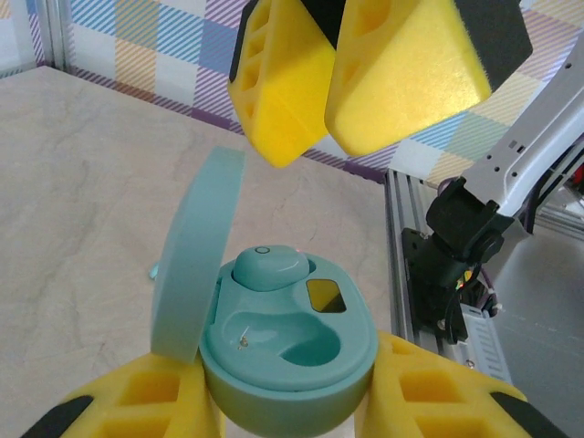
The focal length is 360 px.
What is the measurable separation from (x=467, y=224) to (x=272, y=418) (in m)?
0.409

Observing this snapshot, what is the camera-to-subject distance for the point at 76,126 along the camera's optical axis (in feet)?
1.860

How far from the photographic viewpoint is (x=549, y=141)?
1.172 ft

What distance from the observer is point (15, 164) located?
1.513 ft

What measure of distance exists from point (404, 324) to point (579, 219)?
0.705 metres

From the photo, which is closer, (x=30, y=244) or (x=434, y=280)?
(x=30, y=244)

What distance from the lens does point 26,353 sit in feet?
0.965

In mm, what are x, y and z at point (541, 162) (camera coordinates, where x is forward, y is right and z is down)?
(369, 265, -60)

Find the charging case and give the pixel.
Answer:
(287, 351)

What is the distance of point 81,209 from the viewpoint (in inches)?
17.11

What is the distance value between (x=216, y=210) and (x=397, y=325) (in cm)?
42.1

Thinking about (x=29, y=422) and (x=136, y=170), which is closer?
(x=29, y=422)

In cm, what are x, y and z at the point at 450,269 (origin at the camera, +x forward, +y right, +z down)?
(46.4, 21.2, 6.4)

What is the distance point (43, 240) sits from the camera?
38.3 cm

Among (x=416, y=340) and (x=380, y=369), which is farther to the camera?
(x=416, y=340)

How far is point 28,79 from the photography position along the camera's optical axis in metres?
0.637

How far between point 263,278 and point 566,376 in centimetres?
52.9

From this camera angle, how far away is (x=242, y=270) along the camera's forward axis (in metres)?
0.093
